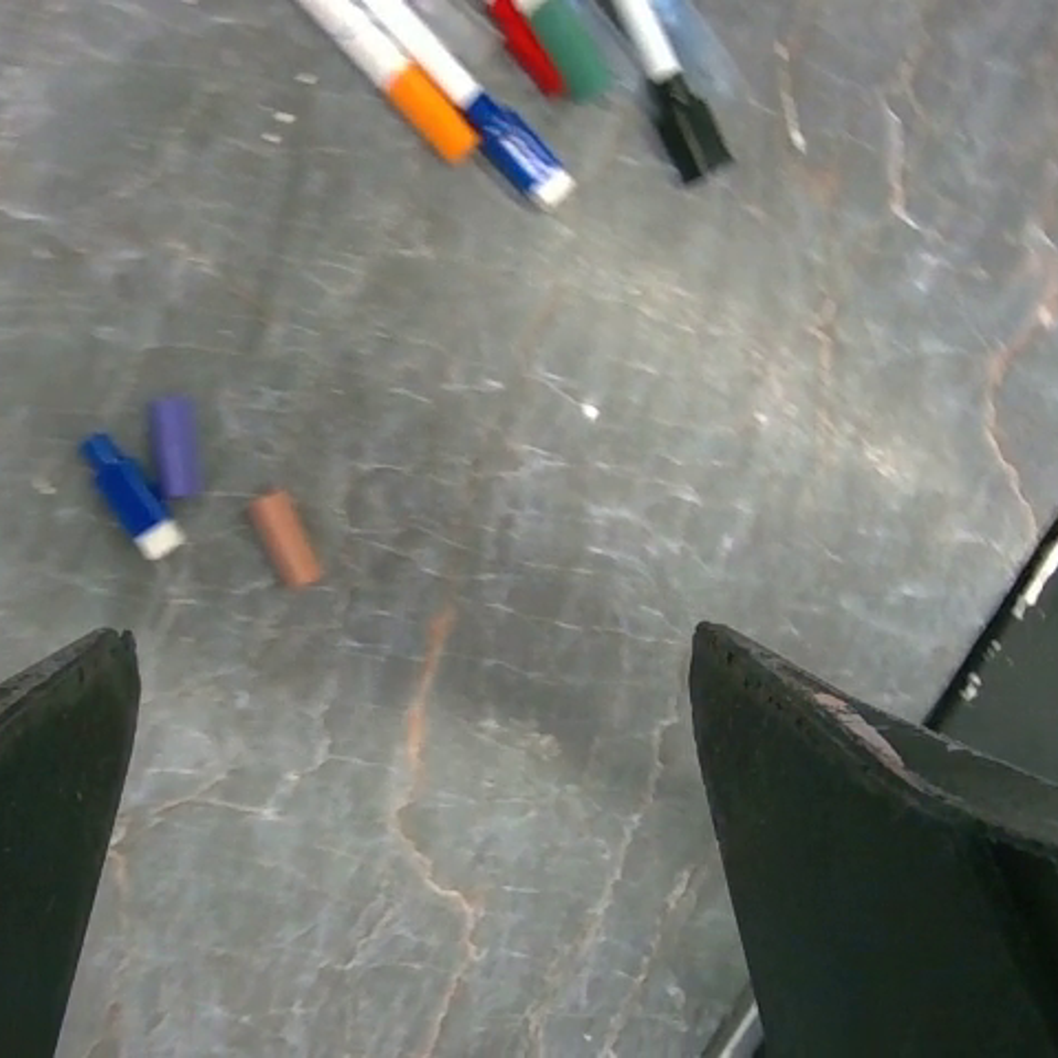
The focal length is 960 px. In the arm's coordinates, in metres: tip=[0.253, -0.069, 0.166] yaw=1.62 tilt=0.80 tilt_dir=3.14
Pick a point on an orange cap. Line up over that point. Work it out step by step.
Orange cap: pixel (417, 98)
Spot straight below the gripper: (388, 548)
Gap right in the picture ≈ 0.010 m
Gap up in the picture ≈ 0.138 m
Picture right, in the arm's axes = (cos(yaw), sin(yaw)) = (cos(1.62), sin(1.62)) = (-0.049, 0.999)
Picture up, in the arm's axes = (-sin(yaw), cos(yaw)) = (-0.999, -0.049)
Move = gap right × picture right + gap up × picture up = 0.010 × (-0.049, 0.999) + 0.138 × (-0.999, -0.049) = (-0.138, 0.003) m
New position = tip + move = (0.253, -0.069) + (-0.138, 0.003) = (0.115, -0.066) m
Length of the move = √((-0.138)² + 0.003²) = 0.138 m
Lined up before moving (within 0.02 m)? 0.138 ≥ 0.02, so no
